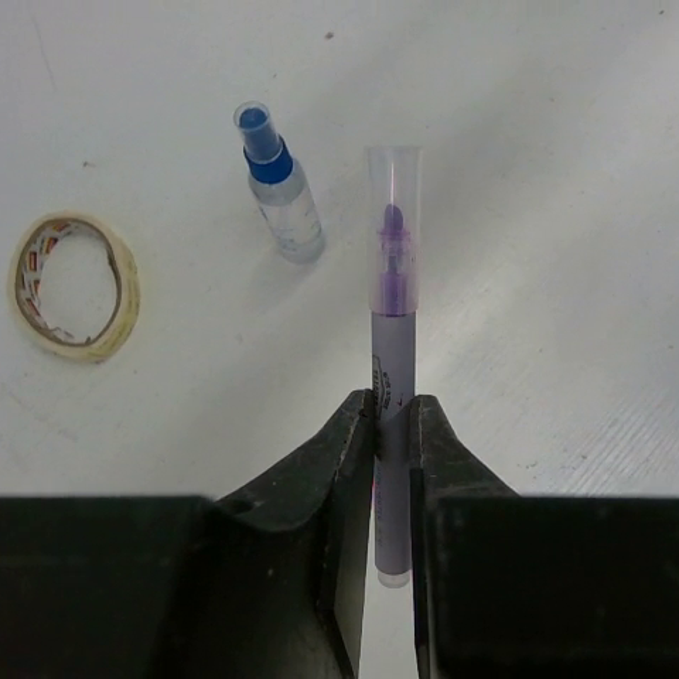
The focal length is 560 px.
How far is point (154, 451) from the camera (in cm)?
34.3
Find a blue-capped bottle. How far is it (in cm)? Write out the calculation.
Position in the image: (279, 187)
Edges: (254, 193), (303, 171)
Apparent span = √((303 - 254)² + (193 - 171)²) = 54 px
Physical span ≈ 2.9 cm
Depth = focal length × physical span / apparent span = 560 × 2.9 / 54 = 30.1 cm
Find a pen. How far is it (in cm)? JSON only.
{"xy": [399, 222], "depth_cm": 13.1}
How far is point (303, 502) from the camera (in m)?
0.078
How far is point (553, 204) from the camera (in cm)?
39.4
